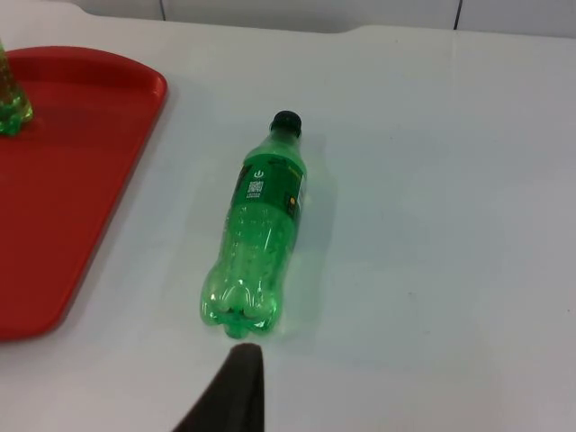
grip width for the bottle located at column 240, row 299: 6 cm.
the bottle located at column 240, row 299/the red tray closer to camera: The bottle.
